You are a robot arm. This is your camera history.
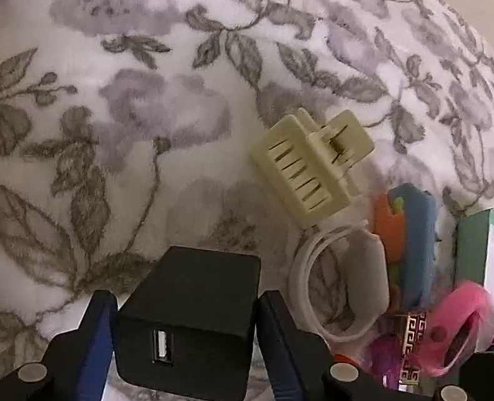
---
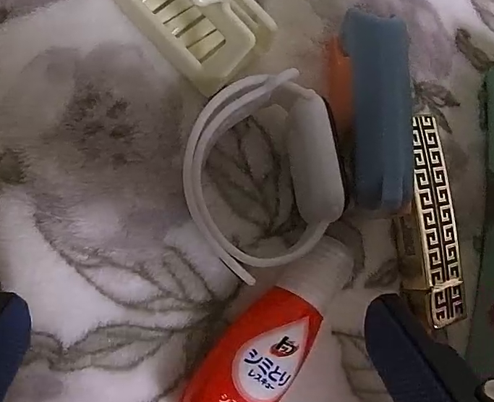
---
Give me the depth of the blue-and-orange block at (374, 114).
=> 124 mm
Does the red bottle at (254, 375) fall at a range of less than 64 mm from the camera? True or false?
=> false
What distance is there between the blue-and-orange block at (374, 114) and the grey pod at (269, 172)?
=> 42 mm
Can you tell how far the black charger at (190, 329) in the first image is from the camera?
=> 100 mm
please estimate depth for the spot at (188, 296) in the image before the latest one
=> 115 mm
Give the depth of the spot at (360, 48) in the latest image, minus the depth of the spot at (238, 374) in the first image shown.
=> 24 mm
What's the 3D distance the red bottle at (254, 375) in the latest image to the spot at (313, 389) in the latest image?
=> 36 mm
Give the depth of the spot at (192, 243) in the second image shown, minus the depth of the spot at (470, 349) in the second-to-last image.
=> -46 mm
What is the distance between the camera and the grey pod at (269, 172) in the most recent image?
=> 149 mm
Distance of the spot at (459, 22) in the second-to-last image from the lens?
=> 369 mm
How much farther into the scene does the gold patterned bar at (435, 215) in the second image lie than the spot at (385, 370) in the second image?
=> 50 mm
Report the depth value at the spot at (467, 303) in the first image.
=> 163 mm
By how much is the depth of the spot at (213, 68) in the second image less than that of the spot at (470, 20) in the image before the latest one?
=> 249 mm
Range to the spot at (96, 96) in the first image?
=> 172 mm
